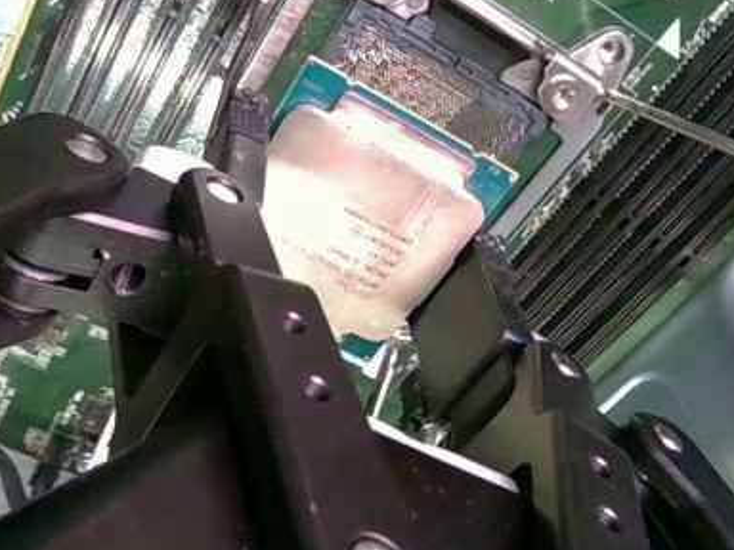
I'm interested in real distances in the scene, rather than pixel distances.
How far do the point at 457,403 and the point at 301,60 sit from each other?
82 millimetres

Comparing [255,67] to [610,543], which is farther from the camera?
[255,67]

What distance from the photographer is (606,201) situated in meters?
0.184

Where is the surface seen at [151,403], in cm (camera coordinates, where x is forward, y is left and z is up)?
(9.4, 2.7, -1.6)

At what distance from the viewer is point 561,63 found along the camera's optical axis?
0.164 m

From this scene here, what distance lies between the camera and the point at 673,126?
148 millimetres

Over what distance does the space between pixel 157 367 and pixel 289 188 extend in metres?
0.052

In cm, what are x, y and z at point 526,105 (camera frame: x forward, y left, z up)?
(17.1, -3.5, 3.8)

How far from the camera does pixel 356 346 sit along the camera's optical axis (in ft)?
0.536

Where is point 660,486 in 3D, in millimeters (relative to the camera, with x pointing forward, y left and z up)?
(111, -41, -30)

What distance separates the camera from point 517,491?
0.096 metres

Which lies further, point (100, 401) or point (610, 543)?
point (100, 401)

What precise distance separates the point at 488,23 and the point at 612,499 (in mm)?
102

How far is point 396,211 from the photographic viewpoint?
0.469 feet

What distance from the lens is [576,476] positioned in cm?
9.1

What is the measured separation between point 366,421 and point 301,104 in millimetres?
74

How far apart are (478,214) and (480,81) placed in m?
0.039

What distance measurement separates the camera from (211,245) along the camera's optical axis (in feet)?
0.309

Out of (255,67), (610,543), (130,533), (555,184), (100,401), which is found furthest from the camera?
(100,401)

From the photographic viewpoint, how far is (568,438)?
98mm

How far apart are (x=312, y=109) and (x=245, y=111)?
0.48 inches

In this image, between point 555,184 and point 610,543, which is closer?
point 610,543

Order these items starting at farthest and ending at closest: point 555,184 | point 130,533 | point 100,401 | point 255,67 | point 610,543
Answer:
point 100,401 > point 555,184 > point 255,67 > point 610,543 > point 130,533
